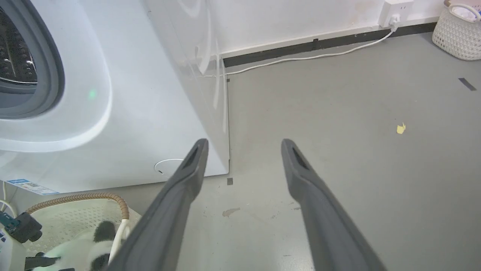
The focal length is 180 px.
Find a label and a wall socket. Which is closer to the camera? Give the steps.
Label: at (35, 189), depth ≈ 51.1 cm
Wall socket: at (391, 10), depth ≈ 65.5 cm
Depths: 51.1 < 65.5
Closer to the camera: label
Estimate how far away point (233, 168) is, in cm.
53.5
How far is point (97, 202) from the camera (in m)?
0.39
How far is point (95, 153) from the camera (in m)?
0.37
